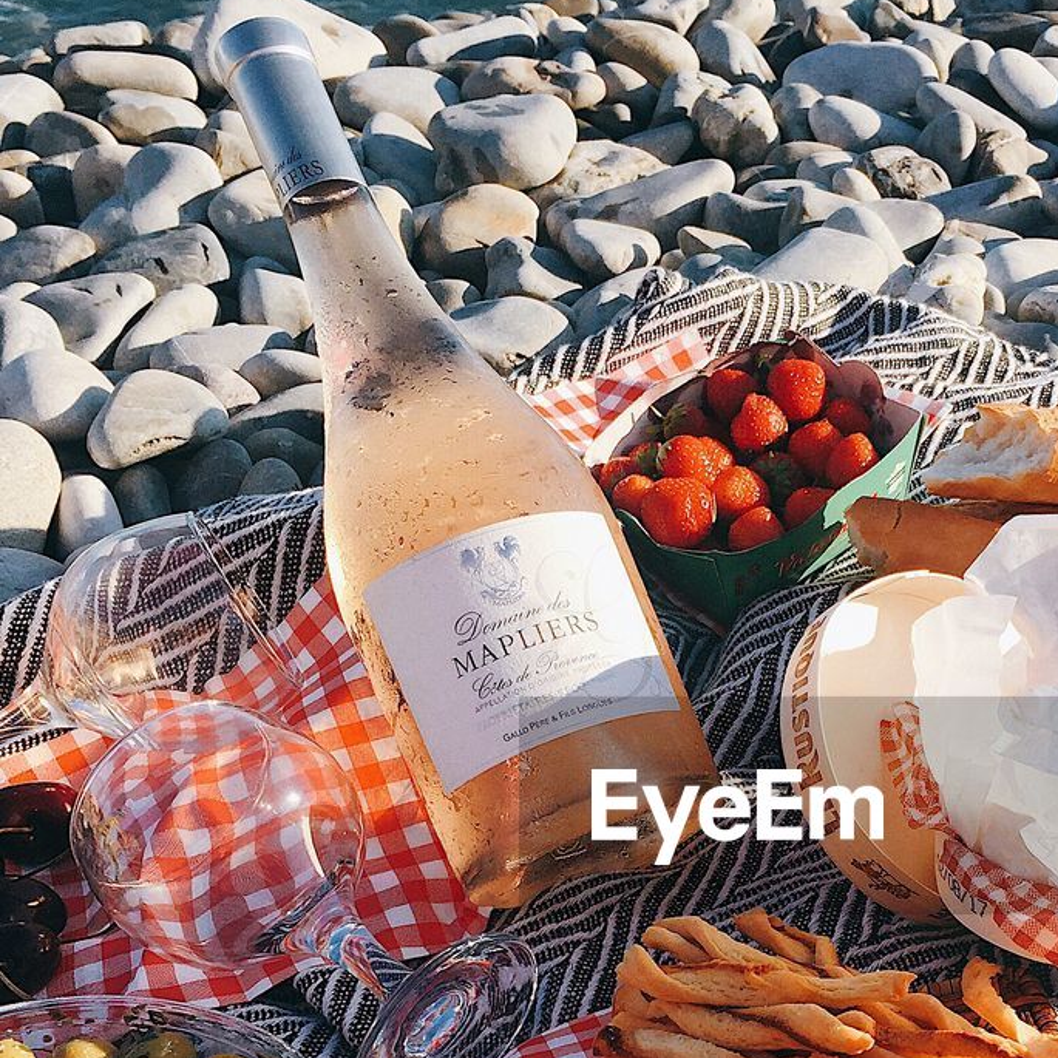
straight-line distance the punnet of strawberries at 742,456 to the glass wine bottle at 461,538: 16.1 centimeters.
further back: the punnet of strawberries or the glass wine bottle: The punnet of strawberries.
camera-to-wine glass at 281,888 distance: 68.8 centimeters.
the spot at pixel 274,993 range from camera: 75.4 centimeters.
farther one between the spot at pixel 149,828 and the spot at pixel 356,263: The spot at pixel 356,263.
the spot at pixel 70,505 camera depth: 103.4 centimeters.
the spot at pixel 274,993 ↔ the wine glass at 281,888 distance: 7.6 centimeters.
